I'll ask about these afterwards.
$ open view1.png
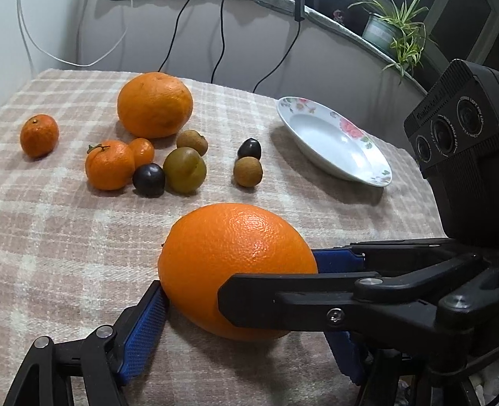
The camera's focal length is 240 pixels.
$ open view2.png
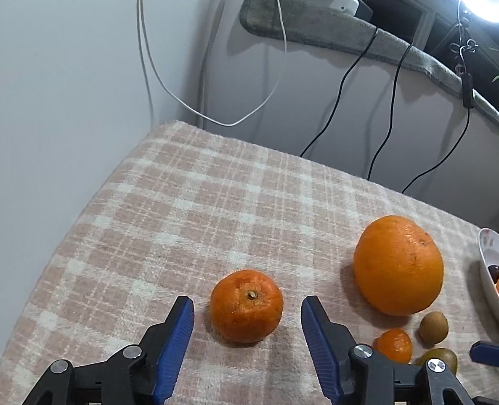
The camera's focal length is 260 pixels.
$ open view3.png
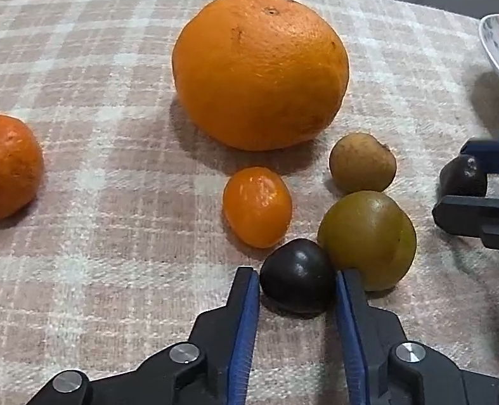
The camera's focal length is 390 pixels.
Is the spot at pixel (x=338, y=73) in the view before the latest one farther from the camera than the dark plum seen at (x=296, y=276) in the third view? yes
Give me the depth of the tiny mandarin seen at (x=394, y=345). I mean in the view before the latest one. 4.8 inches
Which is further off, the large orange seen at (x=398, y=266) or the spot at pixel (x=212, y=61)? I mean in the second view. the spot at pixel (x=212, y=61)
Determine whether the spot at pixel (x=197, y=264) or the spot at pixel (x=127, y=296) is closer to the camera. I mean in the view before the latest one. the spot at pixel (x=127, y=296)
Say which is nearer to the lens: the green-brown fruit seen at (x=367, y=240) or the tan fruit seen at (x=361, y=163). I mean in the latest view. the green-brown fruit
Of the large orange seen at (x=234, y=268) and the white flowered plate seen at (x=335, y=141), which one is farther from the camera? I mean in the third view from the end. the white flowered plate
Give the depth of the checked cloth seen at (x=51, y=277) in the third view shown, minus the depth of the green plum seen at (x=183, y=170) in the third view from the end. -1.7 inches
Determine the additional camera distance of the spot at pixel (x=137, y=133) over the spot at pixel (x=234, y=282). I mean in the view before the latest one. 4.6 inches
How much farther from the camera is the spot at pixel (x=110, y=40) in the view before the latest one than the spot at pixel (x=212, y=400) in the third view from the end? 2.0 inches
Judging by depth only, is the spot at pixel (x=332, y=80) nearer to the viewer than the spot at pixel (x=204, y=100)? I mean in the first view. no
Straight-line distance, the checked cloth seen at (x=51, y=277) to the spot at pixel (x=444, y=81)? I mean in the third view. 9.3 inches
